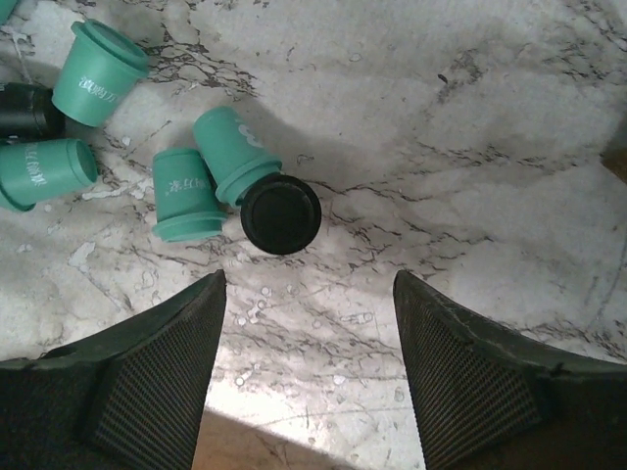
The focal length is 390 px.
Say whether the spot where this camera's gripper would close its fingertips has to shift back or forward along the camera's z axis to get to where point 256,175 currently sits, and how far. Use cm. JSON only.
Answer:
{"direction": "forward", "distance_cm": 2.8}

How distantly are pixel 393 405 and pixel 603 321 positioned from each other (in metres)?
0.129

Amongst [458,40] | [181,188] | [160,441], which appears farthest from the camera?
[458,40]

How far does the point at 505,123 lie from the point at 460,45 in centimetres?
4.8

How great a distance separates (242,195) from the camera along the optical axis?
18.3 cm

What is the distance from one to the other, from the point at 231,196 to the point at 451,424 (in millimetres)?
133

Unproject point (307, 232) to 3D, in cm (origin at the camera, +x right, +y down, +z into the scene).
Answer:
(-0.4, -0.2, 17.1)

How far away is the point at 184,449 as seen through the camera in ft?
0.335

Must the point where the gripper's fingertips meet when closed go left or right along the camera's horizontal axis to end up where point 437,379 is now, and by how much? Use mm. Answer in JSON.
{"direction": "right", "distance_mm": 36}

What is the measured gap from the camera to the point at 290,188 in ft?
0.551

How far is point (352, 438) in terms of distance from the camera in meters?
0.224

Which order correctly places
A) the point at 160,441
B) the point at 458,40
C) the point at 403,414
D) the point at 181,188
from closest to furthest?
the point at 160,441 < the point at 181,188 < the point at 458,40 < the point at 403,414

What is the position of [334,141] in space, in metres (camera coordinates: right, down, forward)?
(0.010, -0.052, 0.208)

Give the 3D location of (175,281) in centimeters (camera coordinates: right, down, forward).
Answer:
(-7.8, 2.5, 21.5)

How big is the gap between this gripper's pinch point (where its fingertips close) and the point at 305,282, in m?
0.066

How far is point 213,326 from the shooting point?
129mm

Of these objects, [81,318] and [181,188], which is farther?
[81,318]

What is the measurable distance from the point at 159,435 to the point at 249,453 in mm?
162

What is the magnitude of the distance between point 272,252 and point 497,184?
12.9cm

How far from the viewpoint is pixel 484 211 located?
0.211 metres

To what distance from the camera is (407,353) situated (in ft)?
0.418

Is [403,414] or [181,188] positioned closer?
[181,188]

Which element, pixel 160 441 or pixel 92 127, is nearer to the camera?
pixel 160 441

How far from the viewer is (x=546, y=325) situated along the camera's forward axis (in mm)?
217

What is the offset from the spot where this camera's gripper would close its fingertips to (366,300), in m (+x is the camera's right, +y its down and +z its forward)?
(0.034, 0.017, 0.067)

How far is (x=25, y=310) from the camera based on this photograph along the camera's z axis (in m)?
0.216

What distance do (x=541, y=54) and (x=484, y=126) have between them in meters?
0.048
